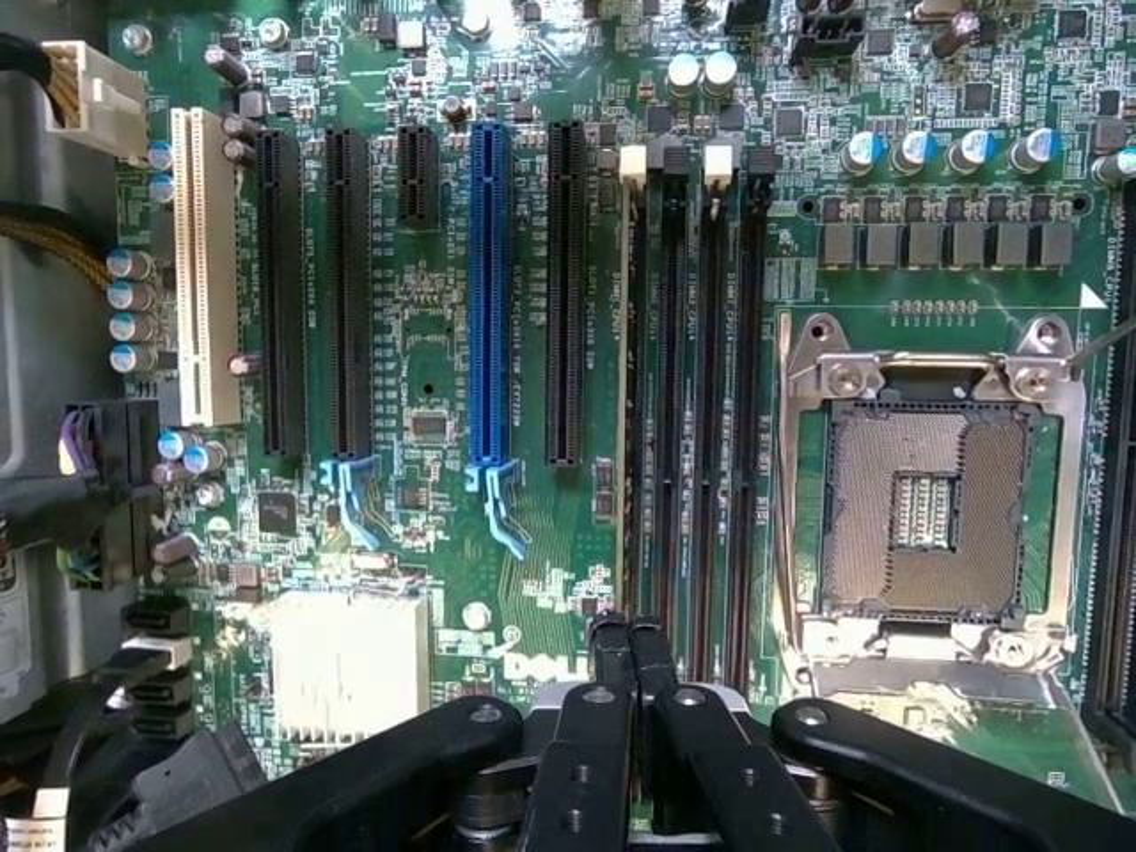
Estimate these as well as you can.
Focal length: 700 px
How wide must the gripper open to fit around the empty processor socket? Tell me briefly.
The empty processor socket: about 0.048 m.
